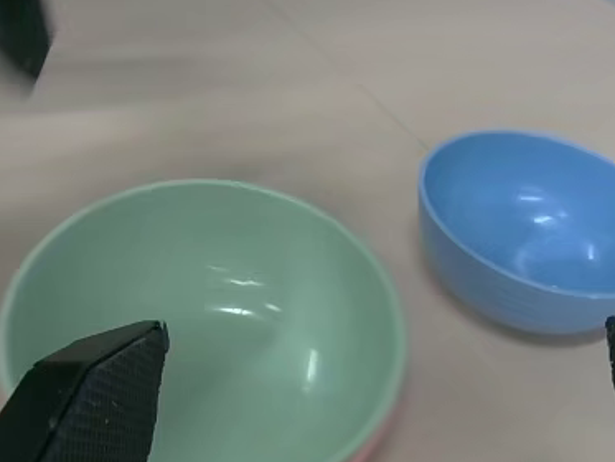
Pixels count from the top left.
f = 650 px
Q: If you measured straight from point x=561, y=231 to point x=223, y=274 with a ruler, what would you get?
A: 19.9 centimeters
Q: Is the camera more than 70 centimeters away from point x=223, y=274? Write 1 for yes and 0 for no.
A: 0
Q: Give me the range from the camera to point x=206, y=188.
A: 27.1 centimeters
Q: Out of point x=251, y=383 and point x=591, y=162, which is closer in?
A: point x=251, y=383
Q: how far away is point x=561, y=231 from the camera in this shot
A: 36.5 centimeters
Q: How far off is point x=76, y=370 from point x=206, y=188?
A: 19.9 centimeters
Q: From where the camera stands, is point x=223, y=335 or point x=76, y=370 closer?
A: point x=76, y=370
